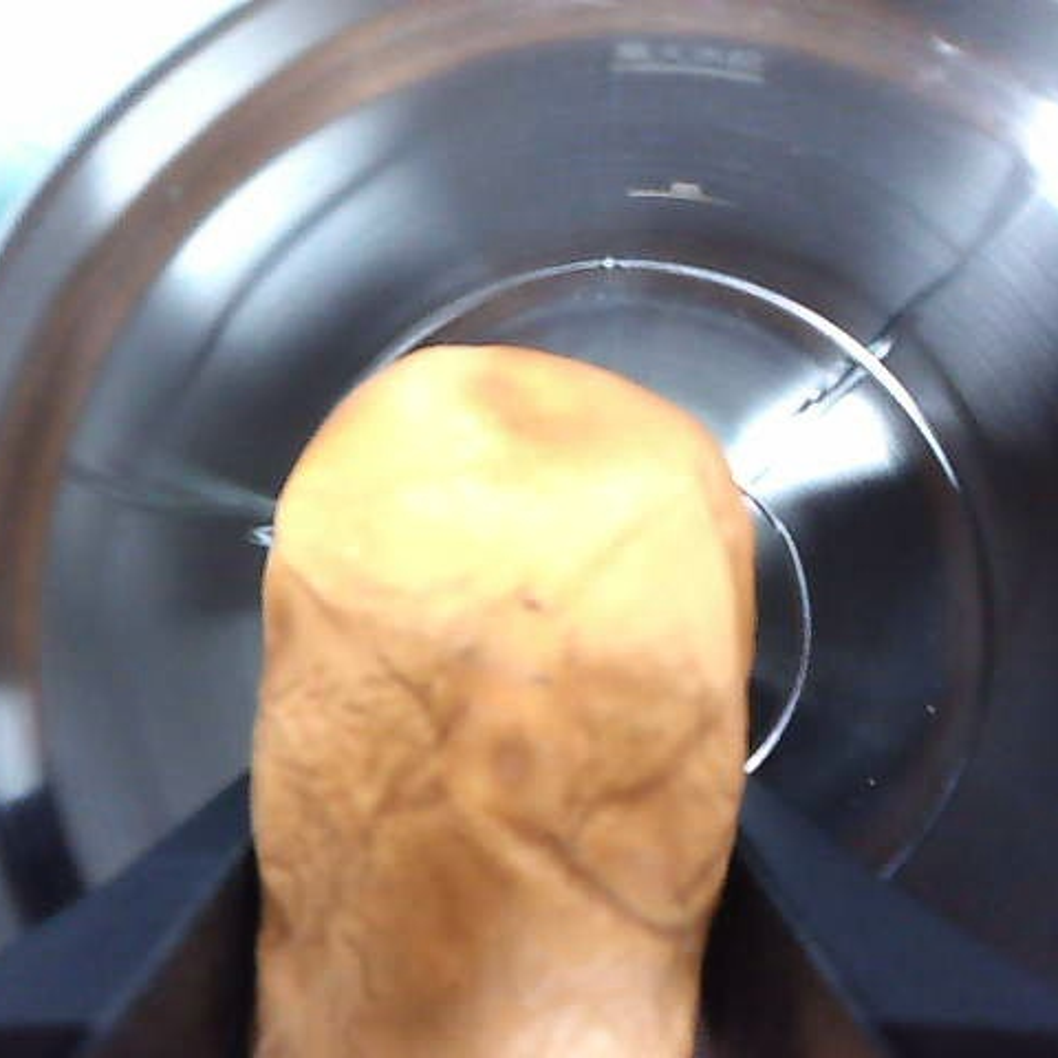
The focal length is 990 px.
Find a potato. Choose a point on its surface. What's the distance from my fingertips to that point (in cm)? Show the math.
Where the fingertips would meet: at (490, 764), depth ~ 12.3 cm
Potato: at (512, 571), depth ~ 7.5 cm
Ahead = object depth - fingertip depth = 7.5 - 12.3 = -4.8 cm
Right of the fingertips ~ 0.1 cm
Down from the fingertips ~ -2.6 cm
Straight-line distance = sqrt(ahead**2 + right**2 + down**2) = sqrt((-4.8)**2 + 0.1**2 + (-2.6)**2) = 5.5 cm
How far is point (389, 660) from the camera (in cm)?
7.5
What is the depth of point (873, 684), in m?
0.164
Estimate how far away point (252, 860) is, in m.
0.092
